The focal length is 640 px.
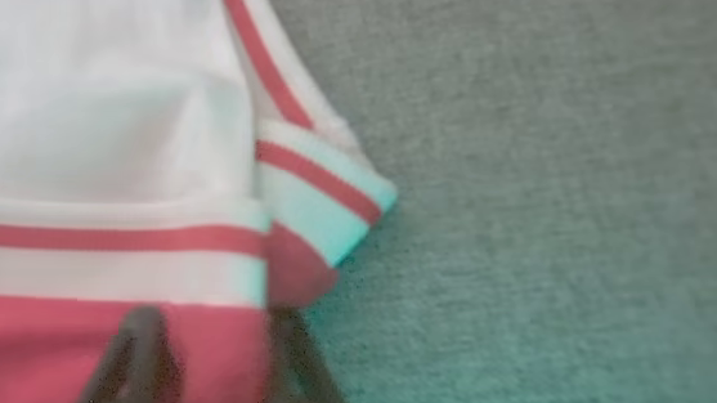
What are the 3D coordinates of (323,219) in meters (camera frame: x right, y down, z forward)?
(-0.006, 0.003, 0.102)

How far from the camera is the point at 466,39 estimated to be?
0.415 ft

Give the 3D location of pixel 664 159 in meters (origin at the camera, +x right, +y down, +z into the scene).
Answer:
(0.047, -0.006, 0.115)

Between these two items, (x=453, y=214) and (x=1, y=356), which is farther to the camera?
(x=453, y=214)

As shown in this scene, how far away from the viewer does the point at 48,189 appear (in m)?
0.098

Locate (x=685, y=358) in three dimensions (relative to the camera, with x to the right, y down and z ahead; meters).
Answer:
(0.046, 0.023, 0.101)

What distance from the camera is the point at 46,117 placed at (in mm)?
100

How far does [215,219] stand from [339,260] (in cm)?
2.1

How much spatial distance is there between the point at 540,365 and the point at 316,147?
4.7 cm

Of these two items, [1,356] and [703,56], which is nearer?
[1,356]

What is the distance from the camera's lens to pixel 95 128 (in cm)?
10.0

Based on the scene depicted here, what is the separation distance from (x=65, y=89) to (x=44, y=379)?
1.93 inches

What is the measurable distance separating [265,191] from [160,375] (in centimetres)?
3.3

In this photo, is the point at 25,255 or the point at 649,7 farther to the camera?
the point at 649,7

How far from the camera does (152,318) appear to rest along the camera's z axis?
8.8 centimetres

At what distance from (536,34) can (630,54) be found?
0.051ft

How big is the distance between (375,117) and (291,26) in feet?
0.089

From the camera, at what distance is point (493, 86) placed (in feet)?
0.398

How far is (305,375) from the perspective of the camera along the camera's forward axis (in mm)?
84

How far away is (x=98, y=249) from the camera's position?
0.094 meters

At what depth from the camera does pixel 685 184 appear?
0.113 meters
